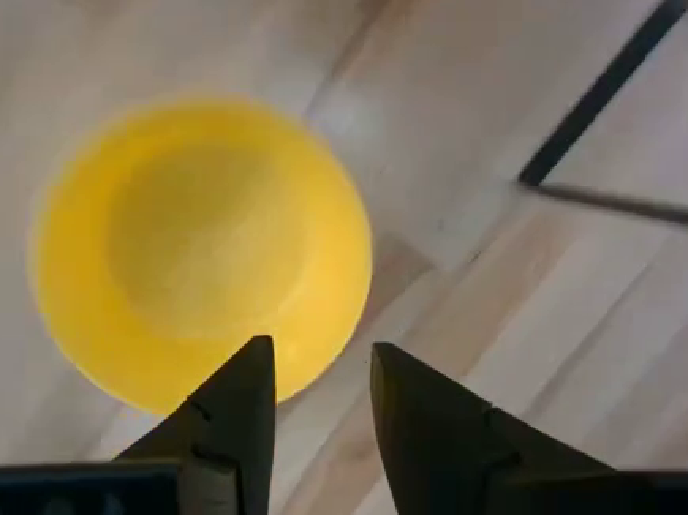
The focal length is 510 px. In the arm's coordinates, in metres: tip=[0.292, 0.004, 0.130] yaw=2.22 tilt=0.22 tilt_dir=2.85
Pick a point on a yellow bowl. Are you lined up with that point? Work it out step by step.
Yellow bowl: pixel (201, 251)
Going straight down, the gripper lands at: (258, 256)
Gap right in the image ~ -0.025 m
Gap up in the image ~ 0.003 m
Image right, in the arm's axes = (cos(yaw), sin(yaw)) = (cos(2.22), sin(2.22)) = (-0.605, 0.797)
Image up, in the arm's axes = (-sin(yaw), cos(yaw)) = (-0.797, -0.605)
Move = gap right * image right + gap up * image up = -0.025 * (-0.605, 0.797) + 0.003 * (-0.797, -0.605) = (0.013, -0.022) m
Target = tip + move = (0.292, 0.004) + (0.013, -0.022) = (0.305, -0.018) m
Distance to move = sqrt(0.013**2 + (-0.022)**2) = 0.026 m
Lined up (within 0.02 m)? 0.026 >= 0.02, so no
